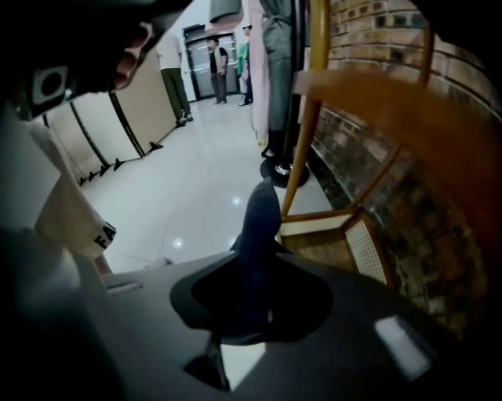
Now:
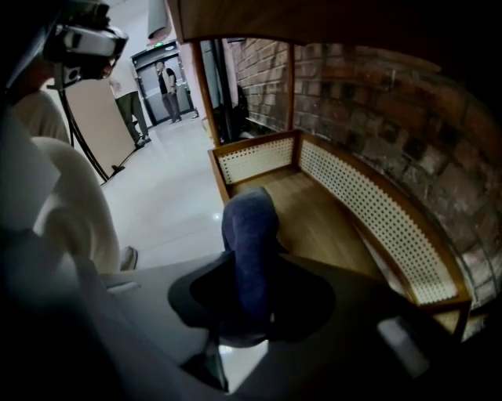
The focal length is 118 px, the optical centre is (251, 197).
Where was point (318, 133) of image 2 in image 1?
[378, 214]
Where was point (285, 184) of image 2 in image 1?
[326, 251]
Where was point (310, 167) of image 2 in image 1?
[354, 244]
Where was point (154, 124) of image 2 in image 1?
[197, 99]
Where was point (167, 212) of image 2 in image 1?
[206, 234]
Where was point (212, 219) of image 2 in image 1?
hidden
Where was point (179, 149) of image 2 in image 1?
[222, 147]
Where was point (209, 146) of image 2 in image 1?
[255, 156]
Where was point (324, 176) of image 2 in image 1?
[361, 260]
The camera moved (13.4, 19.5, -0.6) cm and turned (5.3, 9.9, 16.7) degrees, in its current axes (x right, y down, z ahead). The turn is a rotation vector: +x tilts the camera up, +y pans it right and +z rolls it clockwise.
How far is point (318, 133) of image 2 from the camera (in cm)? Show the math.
Match in image 1: (378, 214)
Lens distortion: too large to triangulate
Depth: about 35.6 cm
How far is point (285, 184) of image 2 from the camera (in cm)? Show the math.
Match in image 1: (326, 251)
Lens distortion: too large to triangulate
Depth: about 39.3 cm
